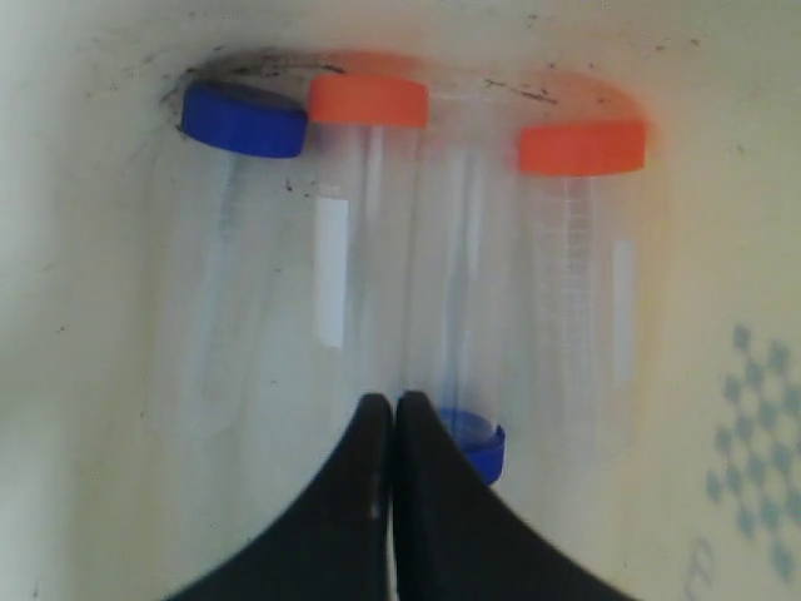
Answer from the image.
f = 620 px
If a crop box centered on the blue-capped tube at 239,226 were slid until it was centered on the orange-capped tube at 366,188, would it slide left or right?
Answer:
right
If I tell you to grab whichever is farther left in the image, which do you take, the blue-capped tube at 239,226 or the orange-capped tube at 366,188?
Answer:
the blue-capped tube
